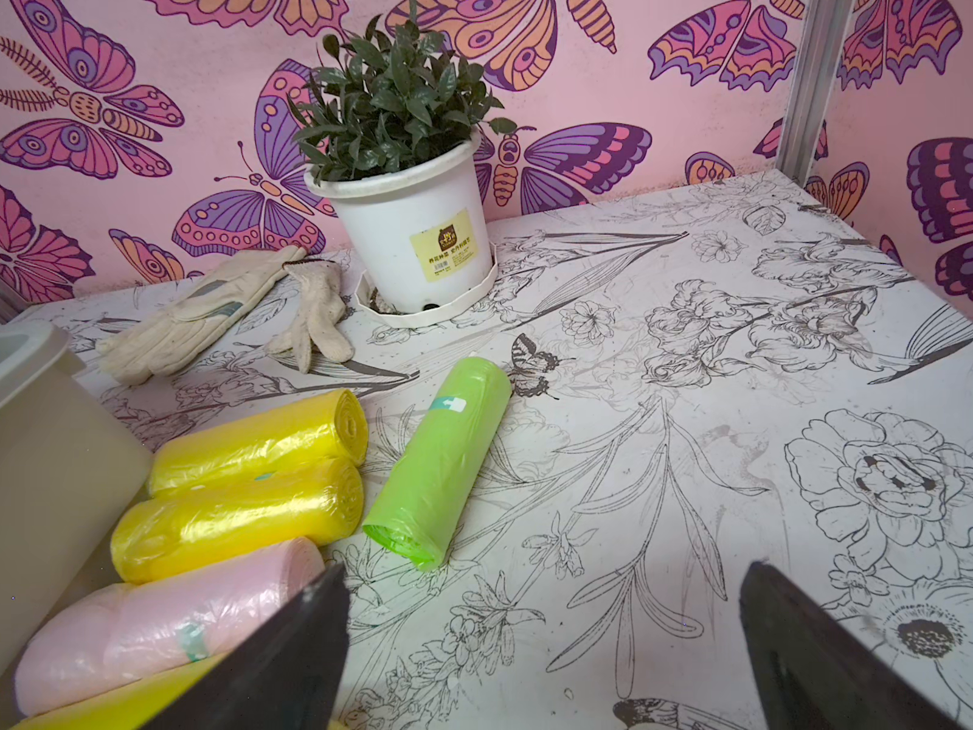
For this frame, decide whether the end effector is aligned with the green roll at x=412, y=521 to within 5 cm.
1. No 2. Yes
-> 1.
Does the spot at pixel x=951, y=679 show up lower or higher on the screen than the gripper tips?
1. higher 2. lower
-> 2.
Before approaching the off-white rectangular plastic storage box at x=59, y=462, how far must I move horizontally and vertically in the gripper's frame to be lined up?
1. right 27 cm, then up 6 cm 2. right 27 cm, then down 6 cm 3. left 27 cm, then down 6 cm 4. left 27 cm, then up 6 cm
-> 3.
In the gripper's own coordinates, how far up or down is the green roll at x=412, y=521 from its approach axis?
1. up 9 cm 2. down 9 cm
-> 2.
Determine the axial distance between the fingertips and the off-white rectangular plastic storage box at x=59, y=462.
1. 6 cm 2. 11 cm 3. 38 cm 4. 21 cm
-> 2.
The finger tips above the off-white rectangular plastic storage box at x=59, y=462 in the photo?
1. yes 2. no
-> 2.
